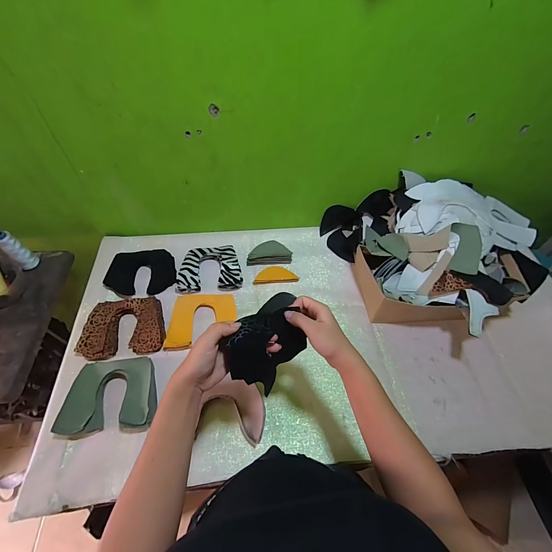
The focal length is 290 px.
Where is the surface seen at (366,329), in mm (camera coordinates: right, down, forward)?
(214, 126, 680)

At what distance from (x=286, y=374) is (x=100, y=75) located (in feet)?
2.166

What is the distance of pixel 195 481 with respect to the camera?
490 mm

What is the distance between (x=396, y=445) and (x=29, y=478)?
0.595 metres

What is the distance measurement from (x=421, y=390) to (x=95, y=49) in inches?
34.19

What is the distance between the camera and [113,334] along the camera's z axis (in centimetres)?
64.2

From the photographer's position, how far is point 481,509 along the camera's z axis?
103.4 cm

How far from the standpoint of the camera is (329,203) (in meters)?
0.799

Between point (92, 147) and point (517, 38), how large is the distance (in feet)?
2.862

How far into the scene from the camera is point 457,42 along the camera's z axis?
534 millimetres

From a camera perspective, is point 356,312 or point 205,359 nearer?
point 205,359

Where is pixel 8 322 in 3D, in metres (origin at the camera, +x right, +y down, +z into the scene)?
(-0.620, 0.108, 0.664)

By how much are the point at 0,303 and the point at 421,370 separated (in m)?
0.964

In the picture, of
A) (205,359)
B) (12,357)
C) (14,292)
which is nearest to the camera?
(205,359)

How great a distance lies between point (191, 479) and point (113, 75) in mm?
716

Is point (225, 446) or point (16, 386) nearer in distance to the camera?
point (225, 446)

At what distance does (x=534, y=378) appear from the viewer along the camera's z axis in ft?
2.019

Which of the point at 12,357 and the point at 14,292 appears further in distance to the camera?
the point at 14,292

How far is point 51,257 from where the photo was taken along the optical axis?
0.782m

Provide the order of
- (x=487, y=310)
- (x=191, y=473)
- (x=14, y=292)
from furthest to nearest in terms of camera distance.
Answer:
(x=14, y=292) → (x=487, y=310) → (x=191, y=473)

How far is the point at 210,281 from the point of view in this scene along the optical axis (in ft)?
2.433

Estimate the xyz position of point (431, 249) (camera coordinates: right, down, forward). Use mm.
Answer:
(355, -61, 653)

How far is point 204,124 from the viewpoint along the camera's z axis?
59.9 cm
